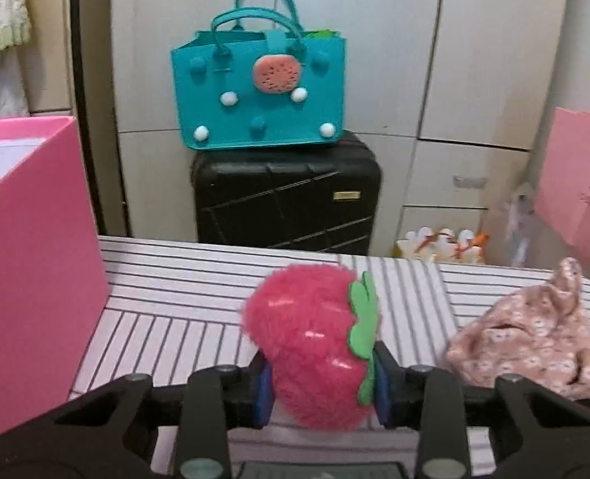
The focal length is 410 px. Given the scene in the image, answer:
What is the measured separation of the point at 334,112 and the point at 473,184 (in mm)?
510

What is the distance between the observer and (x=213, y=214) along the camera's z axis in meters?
0.748

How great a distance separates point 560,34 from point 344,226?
765 millimetres

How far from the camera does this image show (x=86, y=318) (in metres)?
0.201

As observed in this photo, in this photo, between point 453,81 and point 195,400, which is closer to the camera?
point 195,400

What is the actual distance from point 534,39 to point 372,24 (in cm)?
41.2

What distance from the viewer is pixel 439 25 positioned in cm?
78.4

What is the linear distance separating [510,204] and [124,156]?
97.0cm

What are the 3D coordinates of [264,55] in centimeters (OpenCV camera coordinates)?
(-5.4, -30.7, 64.0)

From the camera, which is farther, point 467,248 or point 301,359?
point 467,248

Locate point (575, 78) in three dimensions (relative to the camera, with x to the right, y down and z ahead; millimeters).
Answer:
(671, -402, 779)

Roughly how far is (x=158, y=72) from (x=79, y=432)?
879mm

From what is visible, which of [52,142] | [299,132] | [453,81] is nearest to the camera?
[52,142]

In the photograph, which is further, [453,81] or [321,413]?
[453,81]

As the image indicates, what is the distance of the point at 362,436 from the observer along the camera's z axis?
0.567 ft

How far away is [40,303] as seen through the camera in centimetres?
15.3

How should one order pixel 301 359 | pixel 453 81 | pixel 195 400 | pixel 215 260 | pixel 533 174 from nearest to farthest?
pixel 195 400 → pixel 301 359 → pixel 215 260 → pixel 453 81 → pixel 533 174

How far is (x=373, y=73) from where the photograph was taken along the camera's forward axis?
0.846 m

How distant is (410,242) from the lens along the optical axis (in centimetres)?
109.2

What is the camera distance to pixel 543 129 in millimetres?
911

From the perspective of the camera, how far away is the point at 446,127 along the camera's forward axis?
92.5 centimetres

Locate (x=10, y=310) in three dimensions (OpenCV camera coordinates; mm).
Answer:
(-109, 26, 129)

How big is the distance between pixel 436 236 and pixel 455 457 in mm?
1085
